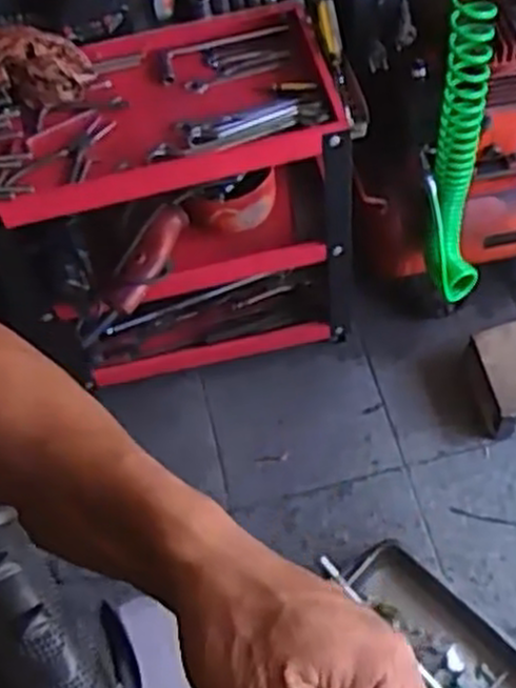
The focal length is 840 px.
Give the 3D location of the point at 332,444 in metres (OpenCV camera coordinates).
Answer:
(0.126, 0.168, 1.423)

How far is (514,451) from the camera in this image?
139.4 centimetres

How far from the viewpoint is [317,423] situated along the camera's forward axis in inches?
56.72

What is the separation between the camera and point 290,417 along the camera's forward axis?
1.455 m

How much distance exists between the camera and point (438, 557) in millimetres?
1318

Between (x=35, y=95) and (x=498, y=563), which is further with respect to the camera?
(x=498, y=563)

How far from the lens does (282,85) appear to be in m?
1.118

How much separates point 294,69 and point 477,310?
23.68 inches

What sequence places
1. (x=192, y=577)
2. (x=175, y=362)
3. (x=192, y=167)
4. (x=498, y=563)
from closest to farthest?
(x=192, y=577), (x=192, y=167), (x=498, y=563), (x=175, y=362)

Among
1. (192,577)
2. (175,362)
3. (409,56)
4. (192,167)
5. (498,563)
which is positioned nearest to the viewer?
(192,577)

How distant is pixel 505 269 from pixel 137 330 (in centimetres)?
72.5

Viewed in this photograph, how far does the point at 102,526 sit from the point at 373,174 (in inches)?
39.22

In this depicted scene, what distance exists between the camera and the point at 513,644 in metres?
1.245

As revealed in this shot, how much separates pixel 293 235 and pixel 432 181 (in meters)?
0.221

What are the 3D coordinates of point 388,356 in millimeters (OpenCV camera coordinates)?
(236, 21, 1513)

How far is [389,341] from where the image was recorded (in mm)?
1516

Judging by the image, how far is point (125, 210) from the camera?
4.181ft

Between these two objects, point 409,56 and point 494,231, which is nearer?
point 409,56

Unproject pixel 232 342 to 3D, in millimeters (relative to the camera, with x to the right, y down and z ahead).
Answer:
(-42, -4, 1423)

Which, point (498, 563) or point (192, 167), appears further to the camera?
point (498, 563)

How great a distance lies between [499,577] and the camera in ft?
4.263

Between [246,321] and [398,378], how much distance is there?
28.7 centimetres

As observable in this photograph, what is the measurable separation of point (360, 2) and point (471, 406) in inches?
26.28
